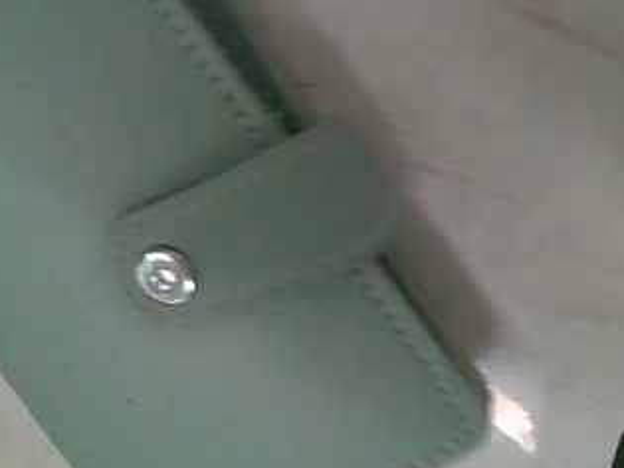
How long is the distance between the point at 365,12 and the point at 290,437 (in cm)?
7.0

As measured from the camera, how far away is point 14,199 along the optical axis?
0.13m

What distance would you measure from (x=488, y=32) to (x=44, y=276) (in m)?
0.08

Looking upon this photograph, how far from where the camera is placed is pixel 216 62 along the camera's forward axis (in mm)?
114

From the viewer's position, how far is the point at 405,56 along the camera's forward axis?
0.397ft

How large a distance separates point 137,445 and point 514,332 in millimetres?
69

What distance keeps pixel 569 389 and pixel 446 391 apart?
0.03 metres

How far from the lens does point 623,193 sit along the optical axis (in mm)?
121

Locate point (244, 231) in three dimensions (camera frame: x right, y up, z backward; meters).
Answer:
(-0.010, 0.001, -0.117)

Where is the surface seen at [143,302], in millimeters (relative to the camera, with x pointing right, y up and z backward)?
(-27, -11, -126)

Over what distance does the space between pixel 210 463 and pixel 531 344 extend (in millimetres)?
59

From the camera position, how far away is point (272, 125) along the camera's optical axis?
115 mm

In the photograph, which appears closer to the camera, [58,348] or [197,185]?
[197,185]

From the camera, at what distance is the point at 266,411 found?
0.431ft

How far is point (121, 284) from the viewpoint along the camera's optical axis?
0.13 metres

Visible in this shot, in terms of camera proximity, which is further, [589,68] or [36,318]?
[36,318]

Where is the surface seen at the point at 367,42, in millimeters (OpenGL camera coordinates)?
(9, 30, -122)

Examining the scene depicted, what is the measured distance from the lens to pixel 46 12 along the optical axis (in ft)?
0.39

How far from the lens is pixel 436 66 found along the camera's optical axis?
0.395 ft
